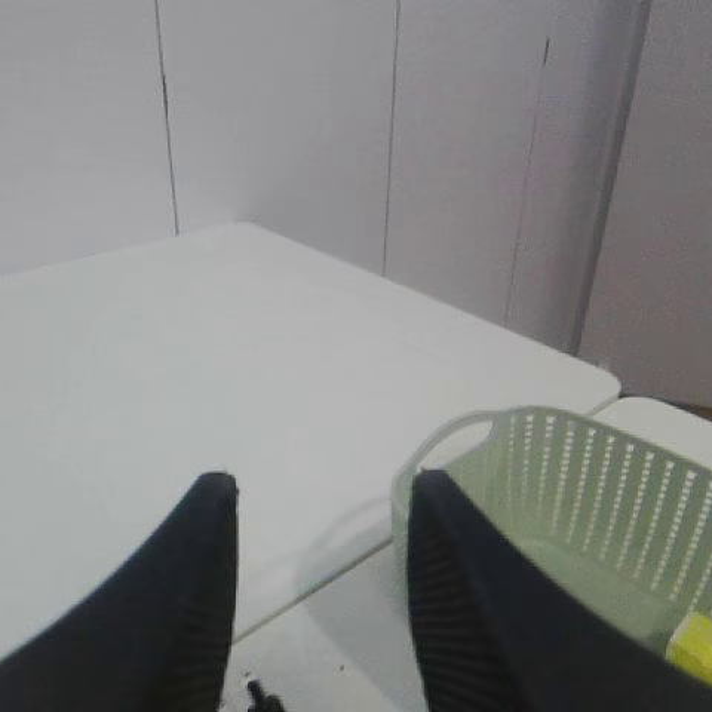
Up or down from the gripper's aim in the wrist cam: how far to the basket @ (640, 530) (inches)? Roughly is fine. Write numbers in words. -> seven inches down
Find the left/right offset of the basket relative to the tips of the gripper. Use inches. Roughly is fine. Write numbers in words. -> seven inches right
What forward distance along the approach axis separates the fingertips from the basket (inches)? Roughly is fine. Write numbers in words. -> ten inches
